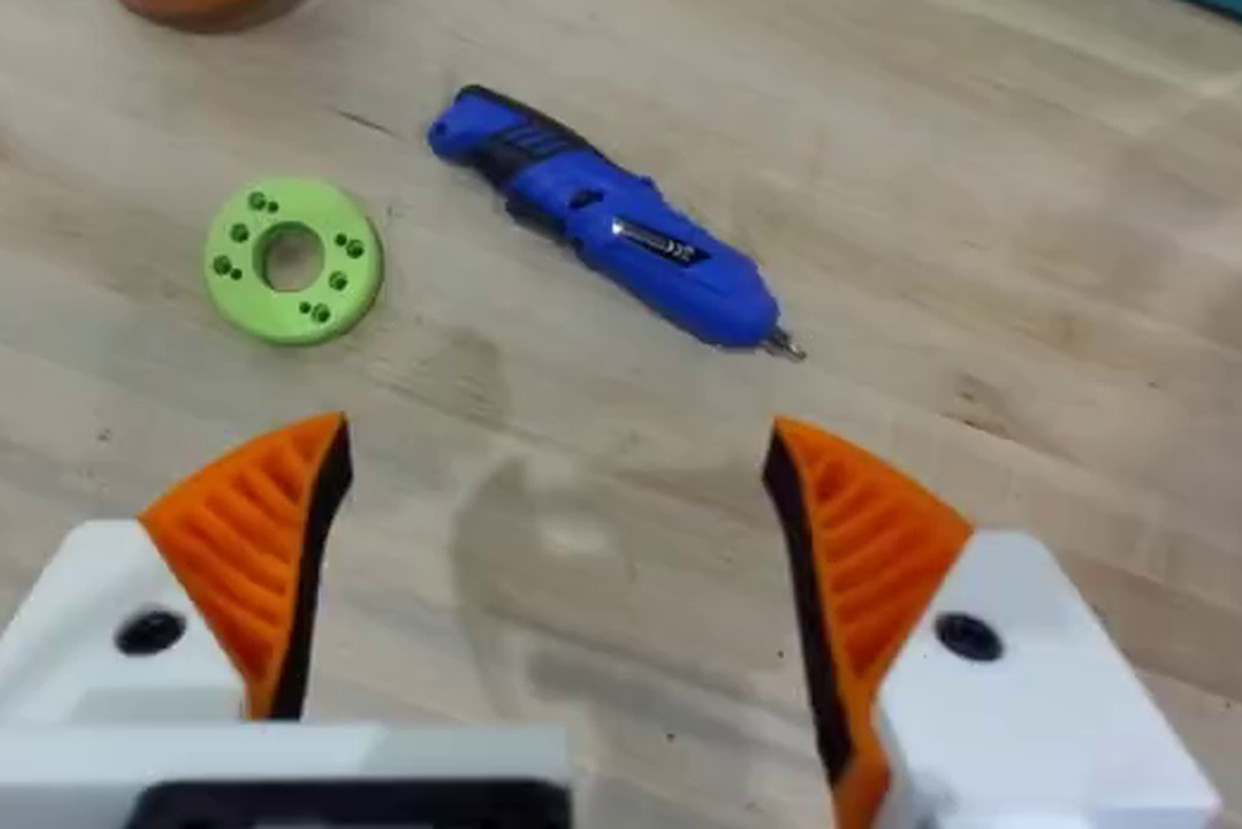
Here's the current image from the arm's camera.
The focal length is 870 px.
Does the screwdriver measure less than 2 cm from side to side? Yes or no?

no

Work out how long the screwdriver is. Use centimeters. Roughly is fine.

22

